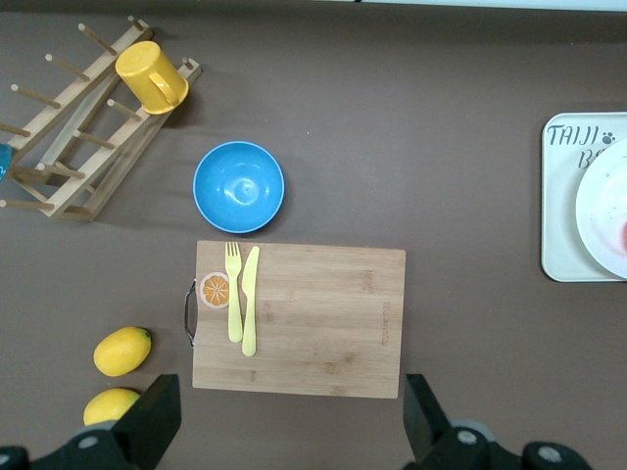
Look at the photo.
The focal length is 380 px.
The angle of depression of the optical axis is 88°.
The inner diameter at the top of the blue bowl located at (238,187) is 12.1 cm.
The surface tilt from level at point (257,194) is 9°.
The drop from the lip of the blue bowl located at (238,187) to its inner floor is 3.6 cm.
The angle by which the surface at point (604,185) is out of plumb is 90°.
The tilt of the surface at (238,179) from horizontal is 13°.
